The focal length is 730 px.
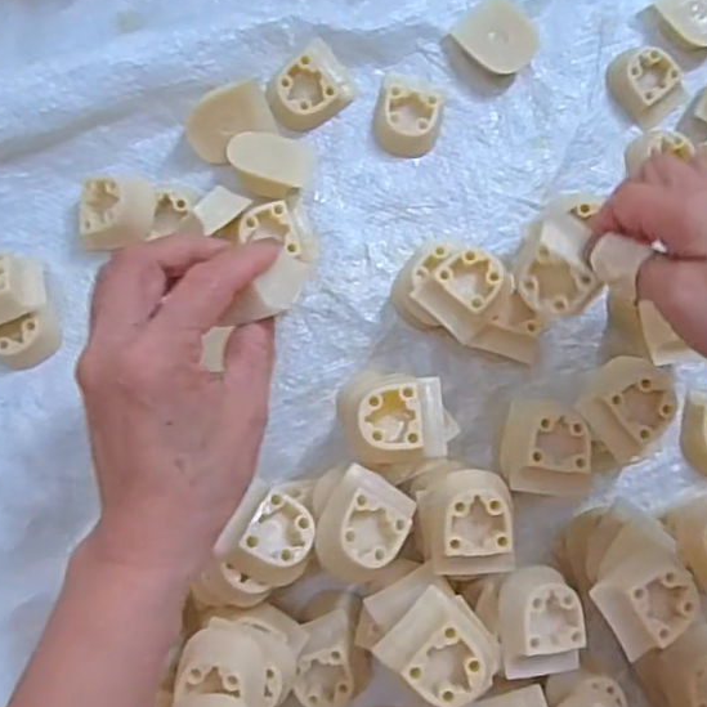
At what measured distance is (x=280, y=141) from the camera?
0.41m

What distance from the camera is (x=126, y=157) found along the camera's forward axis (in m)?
0.41

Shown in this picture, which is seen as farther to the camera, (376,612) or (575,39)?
(575,39)

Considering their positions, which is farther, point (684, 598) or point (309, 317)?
point (309, 317)

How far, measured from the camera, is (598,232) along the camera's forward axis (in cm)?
31.0

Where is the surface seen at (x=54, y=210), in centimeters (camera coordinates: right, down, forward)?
(-16.4, -7.9, 41.1)

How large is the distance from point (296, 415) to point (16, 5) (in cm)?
27.9

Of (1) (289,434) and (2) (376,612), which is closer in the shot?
(2) (376,612)

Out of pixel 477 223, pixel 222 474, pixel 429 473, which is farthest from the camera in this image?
pixel 477 223

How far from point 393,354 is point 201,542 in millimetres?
174

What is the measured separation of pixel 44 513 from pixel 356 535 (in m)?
0.17

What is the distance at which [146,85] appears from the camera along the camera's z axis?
1.296 feet

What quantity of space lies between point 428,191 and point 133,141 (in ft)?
0.55

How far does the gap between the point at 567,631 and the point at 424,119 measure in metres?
0.27

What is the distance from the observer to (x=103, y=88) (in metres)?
0.39

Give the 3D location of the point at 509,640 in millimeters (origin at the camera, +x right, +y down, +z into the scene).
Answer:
(71, 130, 337)

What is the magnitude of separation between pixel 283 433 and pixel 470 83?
23.1 centimetres

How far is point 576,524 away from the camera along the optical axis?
15.53 inches

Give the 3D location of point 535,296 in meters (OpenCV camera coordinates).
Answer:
(0.081, -0.025, 0.324)

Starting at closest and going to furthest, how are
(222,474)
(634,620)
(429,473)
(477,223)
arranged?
(222,474)
(634,620)
(429,473)
(477,223)

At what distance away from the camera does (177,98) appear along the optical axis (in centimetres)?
40.5

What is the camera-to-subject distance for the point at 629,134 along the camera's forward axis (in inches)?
16.87

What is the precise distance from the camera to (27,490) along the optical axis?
39.5 centimetres
